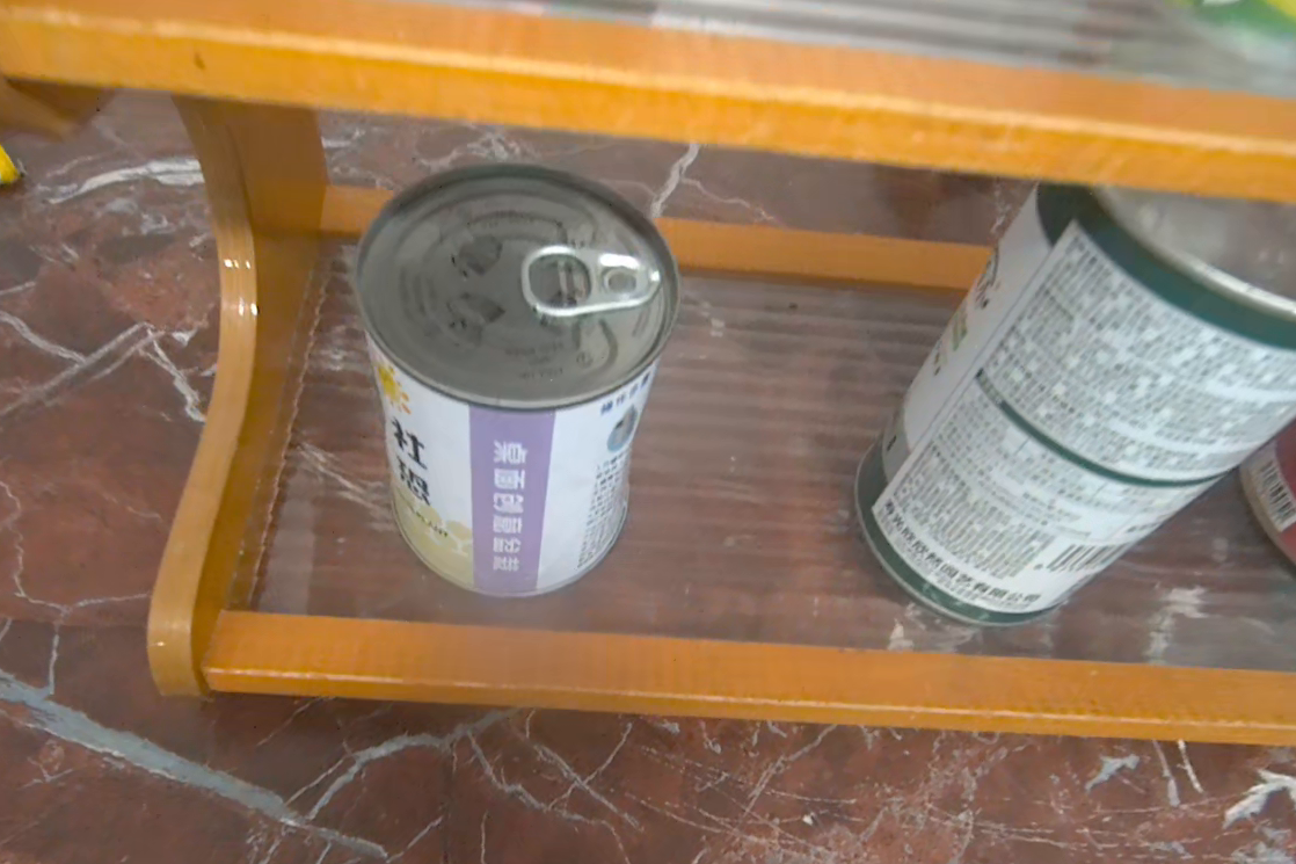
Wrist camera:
What would you say the width of the tall tin at (512,270) is? Roughly is fine. -> Close to 0.06 metres.
Work out how far the tall tin at (512,270) is from the camera's viewpoint. Roughly is fine. -> I'd estimate 0.18 metres.
